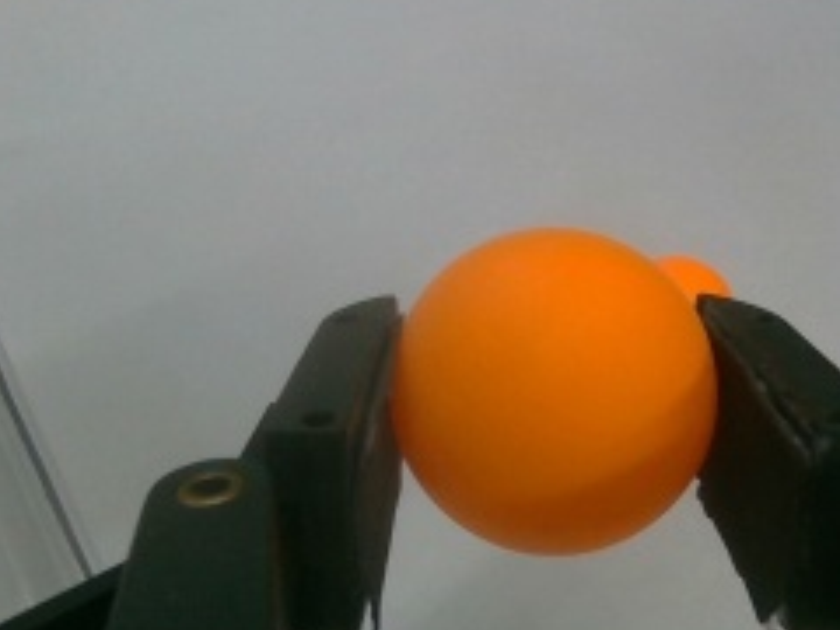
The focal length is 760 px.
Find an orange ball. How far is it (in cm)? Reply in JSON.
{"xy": [558, 390], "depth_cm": 8.0}
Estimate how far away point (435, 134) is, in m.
0.29
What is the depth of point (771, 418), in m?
0.07
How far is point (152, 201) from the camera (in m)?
0.24
